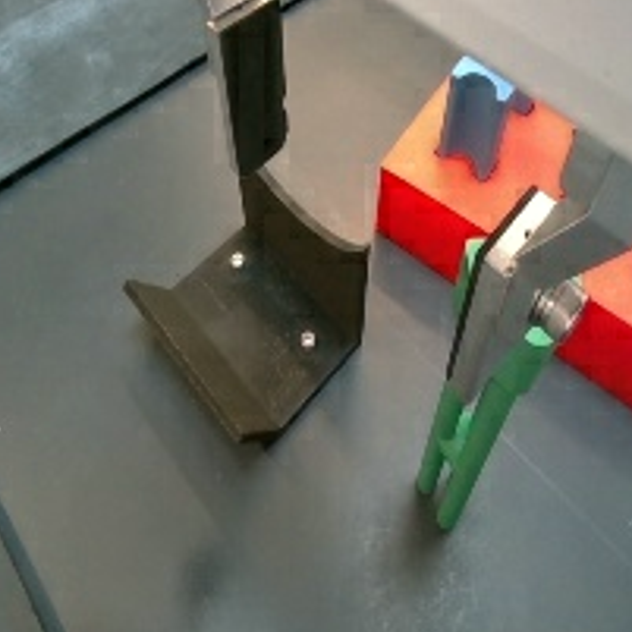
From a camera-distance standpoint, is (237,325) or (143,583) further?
(237,325)

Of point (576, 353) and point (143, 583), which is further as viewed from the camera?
point (576, 353)

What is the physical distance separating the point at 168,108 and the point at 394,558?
0.363 meters

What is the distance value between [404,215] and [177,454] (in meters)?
0.203

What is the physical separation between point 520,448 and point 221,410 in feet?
0.613

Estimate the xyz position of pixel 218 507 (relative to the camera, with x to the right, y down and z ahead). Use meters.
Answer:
(-0.058, 0.086, 0.292)

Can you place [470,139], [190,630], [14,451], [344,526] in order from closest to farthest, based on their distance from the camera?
[190,630], [344,526], [14,451], [470,139]

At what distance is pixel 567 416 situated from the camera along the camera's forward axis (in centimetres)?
31.5

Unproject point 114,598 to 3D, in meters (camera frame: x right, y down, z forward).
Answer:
(-0.112, 0.118, 0.270)

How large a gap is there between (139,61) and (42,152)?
0.109 metres

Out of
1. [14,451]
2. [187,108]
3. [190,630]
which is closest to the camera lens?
[190,630]

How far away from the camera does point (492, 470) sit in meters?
0.299

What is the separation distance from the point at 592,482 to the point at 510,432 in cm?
5.3

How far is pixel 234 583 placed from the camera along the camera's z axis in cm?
27.2

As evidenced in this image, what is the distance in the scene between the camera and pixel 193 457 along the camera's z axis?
1.008 feet

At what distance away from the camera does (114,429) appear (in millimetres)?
317

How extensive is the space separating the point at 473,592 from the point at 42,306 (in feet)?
1.073

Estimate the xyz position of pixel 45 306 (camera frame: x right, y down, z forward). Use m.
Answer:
(-0.198, -0.005, 0.363)

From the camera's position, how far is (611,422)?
31.2cm

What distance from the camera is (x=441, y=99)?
1.271ft

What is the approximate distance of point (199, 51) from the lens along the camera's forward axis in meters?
0.493

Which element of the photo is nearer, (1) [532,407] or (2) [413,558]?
(2) [413,558]

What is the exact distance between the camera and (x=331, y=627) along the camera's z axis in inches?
10.27
